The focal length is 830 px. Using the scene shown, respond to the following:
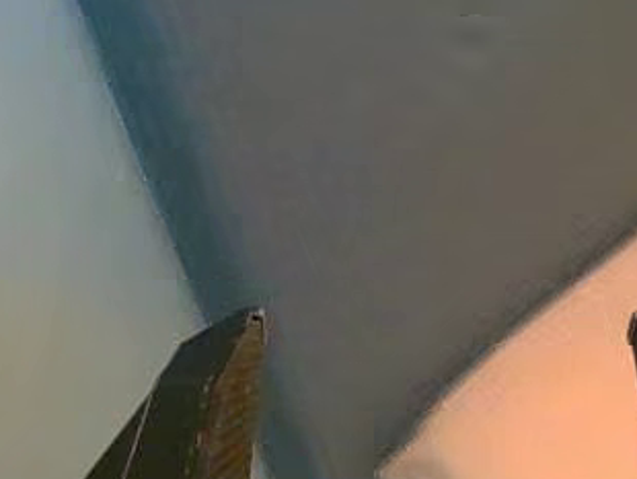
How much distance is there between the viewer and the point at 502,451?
546 mm

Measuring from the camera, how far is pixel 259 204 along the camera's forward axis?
0.509 meters

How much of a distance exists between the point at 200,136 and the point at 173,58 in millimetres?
46

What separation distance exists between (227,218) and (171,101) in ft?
0.257

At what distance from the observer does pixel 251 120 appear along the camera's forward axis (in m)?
0.492

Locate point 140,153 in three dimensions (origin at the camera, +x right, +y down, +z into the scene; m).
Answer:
(-0.104, -0.050, 0.493)

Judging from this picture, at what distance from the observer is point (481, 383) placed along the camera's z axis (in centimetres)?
59.6

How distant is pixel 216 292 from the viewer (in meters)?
0.509

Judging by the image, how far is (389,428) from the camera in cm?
62.9

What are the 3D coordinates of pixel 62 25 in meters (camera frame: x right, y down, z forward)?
(-0.150, -0.125, 0.496)

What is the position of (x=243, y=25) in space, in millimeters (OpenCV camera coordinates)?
(-42, -122, 475)

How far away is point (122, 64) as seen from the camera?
1.526 feet

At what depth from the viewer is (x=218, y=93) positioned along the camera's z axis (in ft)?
1.555

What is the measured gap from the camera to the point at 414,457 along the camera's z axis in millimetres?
551
